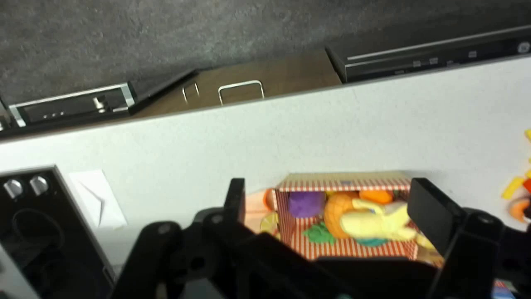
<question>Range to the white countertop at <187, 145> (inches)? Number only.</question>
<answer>26.8</answer>
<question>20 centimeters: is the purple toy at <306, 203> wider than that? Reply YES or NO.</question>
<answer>NO</answer>
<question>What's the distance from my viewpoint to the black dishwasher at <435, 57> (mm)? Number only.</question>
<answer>573</answer>
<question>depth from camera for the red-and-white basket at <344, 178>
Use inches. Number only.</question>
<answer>24.5</answer>
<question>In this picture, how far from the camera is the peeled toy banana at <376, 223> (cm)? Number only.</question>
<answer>52.5</answer>
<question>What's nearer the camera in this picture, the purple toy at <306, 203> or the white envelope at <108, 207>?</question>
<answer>purple toy</answer>
